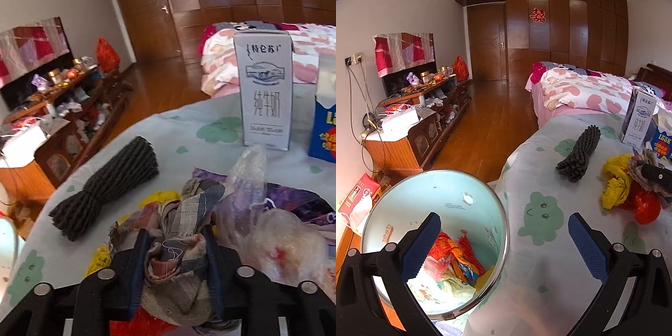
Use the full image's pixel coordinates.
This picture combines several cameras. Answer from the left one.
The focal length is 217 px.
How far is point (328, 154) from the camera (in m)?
0.188
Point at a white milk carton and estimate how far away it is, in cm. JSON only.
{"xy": [266, 89], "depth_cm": 18.4}
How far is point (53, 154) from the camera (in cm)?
106.5
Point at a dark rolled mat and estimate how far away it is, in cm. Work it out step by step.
Location: (108, 187)
Opposite edges: (93, 173), (115, 200)
Apparent span = √((115 − 93)² + (200 − 173)²) = 35 px
Real span ≈ 3.4 cm
Depth = focal length × real span / apparent span = 217 × 3.4 / 35 = 21.1 cm
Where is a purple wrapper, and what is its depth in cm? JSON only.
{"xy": [332, 215], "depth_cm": 12.5}
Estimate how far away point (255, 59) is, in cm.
16.6
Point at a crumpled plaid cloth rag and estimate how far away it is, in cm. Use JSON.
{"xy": [178, 229], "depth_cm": 11.2}
